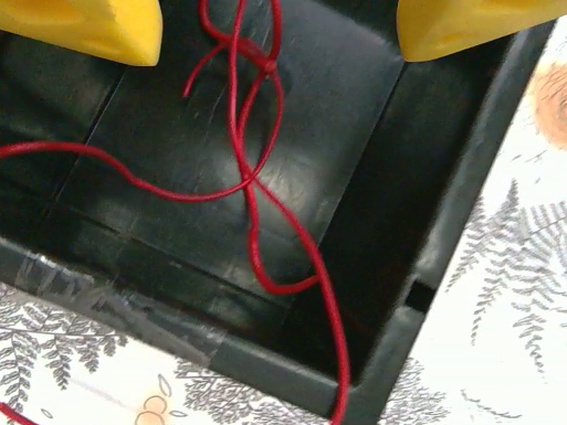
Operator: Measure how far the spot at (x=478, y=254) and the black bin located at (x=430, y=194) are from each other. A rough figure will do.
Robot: 10 cm
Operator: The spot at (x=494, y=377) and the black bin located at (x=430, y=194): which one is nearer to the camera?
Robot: The black bin located at (x=430, y=194)
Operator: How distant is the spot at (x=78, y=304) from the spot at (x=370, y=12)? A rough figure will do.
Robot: 16 cm
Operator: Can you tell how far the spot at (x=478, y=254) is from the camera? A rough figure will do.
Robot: 19 cm
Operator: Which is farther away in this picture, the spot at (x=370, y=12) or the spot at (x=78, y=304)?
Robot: The spot at (x=370, y=12)
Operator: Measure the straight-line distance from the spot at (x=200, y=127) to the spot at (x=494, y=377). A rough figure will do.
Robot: 17 cm
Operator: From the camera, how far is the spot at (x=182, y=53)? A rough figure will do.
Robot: 16 cm
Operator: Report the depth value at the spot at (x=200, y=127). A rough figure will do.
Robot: 17 cm
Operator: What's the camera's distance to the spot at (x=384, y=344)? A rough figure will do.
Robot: 10 cm
